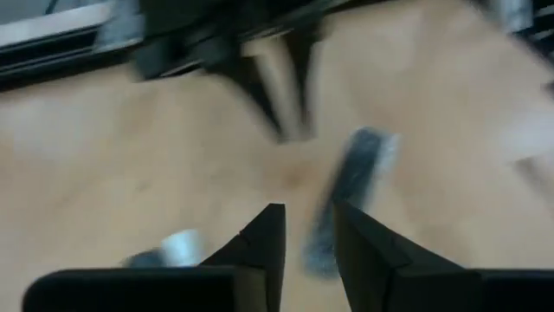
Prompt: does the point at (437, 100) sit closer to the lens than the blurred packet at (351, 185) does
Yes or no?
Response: No.

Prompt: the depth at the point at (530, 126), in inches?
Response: Approx. 8.5 inches.

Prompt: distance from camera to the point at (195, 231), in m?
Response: Approx. 0.203 meters.

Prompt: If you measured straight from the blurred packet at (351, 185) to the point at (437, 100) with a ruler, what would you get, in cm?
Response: Approx. 11.6 centimeters.

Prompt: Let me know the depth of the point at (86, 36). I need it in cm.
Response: Approx. 34.7 centimeters.

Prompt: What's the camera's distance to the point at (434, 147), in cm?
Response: Approx. 21.7 centimeters.

